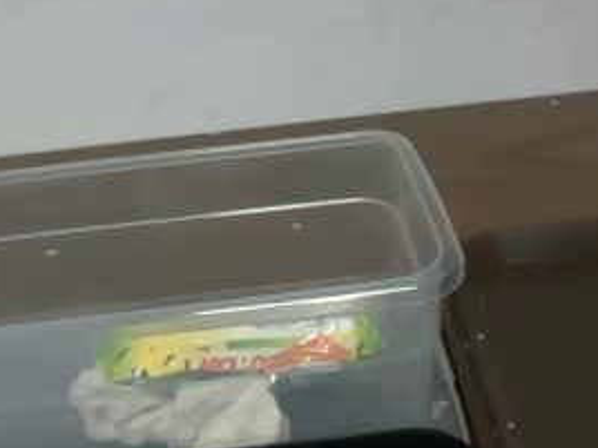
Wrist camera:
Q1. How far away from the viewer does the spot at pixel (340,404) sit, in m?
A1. 0.254

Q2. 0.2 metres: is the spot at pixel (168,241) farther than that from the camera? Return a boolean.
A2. true

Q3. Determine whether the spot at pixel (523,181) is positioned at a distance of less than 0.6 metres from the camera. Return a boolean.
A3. true

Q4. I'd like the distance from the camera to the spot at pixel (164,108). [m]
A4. 0.595

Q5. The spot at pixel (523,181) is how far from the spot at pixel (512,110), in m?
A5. 0.121

